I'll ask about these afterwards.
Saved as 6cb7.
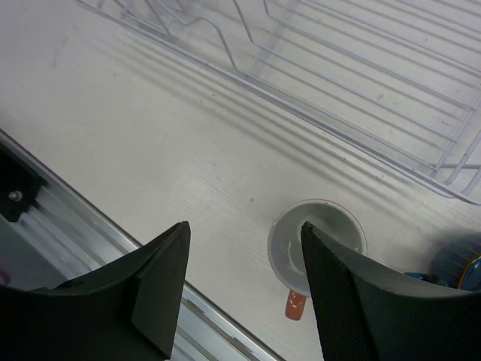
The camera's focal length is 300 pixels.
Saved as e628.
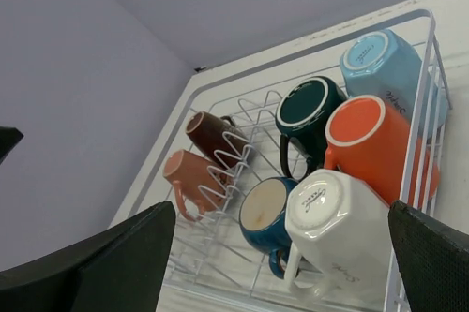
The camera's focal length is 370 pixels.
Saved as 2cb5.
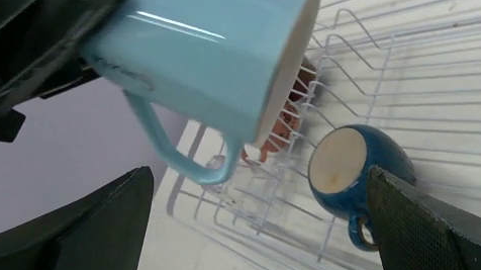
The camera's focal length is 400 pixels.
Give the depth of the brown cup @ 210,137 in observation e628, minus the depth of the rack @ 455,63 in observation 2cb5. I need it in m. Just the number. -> 0.145
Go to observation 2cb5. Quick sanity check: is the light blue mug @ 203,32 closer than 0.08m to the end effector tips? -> yep
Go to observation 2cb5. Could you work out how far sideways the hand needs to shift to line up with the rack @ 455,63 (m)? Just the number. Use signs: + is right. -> 0.197
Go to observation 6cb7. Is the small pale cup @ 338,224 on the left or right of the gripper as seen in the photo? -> right
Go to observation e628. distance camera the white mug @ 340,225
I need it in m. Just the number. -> 0.256
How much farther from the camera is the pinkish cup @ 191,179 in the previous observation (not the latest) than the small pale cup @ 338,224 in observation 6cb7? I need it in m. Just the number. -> 0.301
